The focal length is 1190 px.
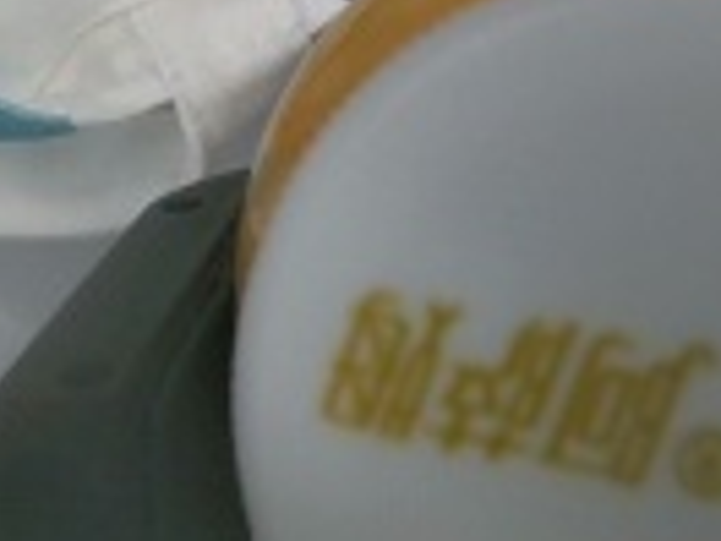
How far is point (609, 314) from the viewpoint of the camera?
6.5 centimetres

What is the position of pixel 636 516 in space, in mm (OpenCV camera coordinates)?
(16, 14, 66)

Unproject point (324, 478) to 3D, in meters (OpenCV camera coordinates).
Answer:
(-0.002, 0.012, 0.070)

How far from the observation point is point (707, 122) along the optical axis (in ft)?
0.208

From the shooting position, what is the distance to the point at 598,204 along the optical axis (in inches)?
2.56

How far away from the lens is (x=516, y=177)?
0.216 ft

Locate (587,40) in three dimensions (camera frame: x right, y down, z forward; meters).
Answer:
(0.013, -0.013, 0.065)

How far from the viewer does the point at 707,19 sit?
6.3 centimetres

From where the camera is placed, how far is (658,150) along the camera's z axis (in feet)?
0.210

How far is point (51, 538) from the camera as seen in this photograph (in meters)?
0.075

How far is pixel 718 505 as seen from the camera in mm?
65

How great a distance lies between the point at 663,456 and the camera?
2.58 inches

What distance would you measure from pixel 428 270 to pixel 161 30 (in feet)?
0.453
